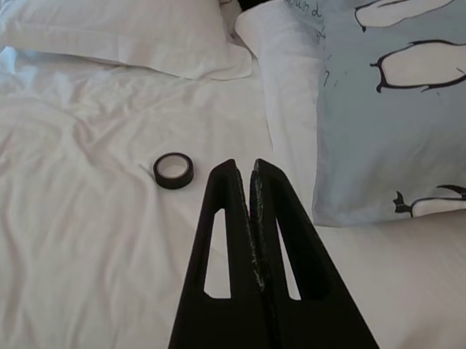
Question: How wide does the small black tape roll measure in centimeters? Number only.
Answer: 5.6

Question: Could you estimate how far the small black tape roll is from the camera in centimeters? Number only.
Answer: 56.8

